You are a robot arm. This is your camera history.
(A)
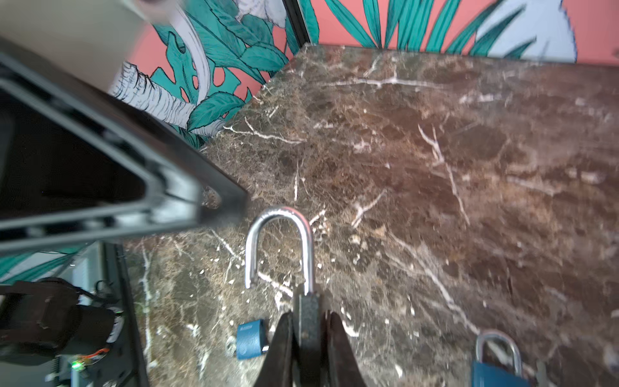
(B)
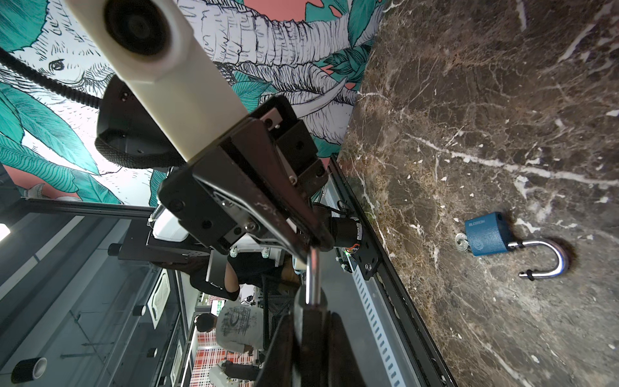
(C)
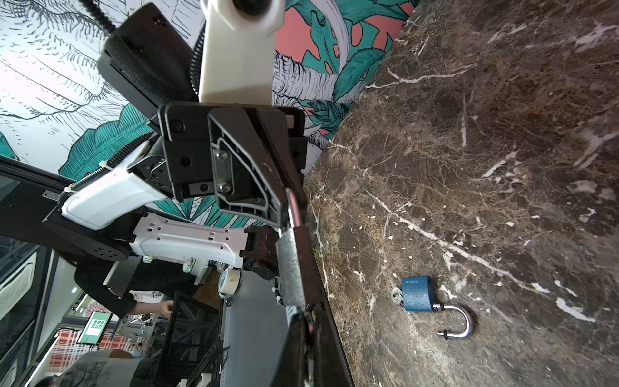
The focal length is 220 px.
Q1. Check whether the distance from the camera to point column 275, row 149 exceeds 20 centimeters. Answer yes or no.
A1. no

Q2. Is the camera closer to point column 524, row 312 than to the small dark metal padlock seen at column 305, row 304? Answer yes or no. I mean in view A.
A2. no

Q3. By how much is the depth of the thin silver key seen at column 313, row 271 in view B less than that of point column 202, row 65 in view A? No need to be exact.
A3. 48 centimeters

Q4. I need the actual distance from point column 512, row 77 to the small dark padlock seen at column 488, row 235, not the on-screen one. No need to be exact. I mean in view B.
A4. ~16 centimeters

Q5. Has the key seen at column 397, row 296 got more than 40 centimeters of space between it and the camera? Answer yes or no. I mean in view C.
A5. no

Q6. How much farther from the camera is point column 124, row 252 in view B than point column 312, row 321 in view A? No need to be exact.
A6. 70 centimeters

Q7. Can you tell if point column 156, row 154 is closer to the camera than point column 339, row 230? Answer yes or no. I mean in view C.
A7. yes

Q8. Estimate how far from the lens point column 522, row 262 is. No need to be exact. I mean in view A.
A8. ~22 centimeters

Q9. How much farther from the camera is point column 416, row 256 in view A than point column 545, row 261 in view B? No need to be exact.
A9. 7 centimeters

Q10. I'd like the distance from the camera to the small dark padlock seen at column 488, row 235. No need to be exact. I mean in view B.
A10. ~22 centimeters

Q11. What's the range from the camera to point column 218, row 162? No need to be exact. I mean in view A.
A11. ~52 centimeters

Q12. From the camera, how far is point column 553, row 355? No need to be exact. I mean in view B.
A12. ~18 centimeters

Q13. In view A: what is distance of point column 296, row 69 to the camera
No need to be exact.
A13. ~60 centimeters

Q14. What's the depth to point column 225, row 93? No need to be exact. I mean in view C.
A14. ~15 centimeters

